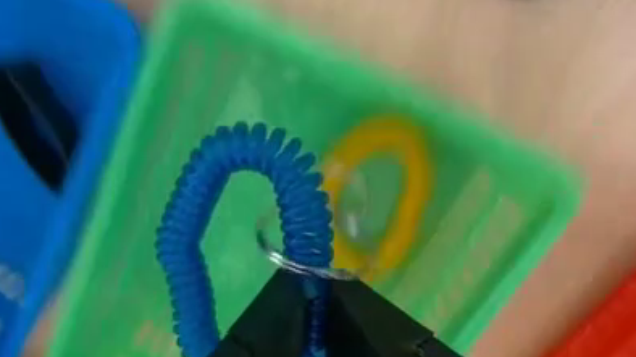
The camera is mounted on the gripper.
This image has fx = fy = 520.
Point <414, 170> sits 187 mm from the camera.
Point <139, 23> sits 188 mm from the camera.
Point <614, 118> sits 182 mm from the camera.
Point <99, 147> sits 143 mm from the camera.
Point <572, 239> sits 195 mm from the camera.
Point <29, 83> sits 186 mm from the camera.
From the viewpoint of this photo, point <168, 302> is 221 mm away.
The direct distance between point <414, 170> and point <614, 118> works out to 65 mm.
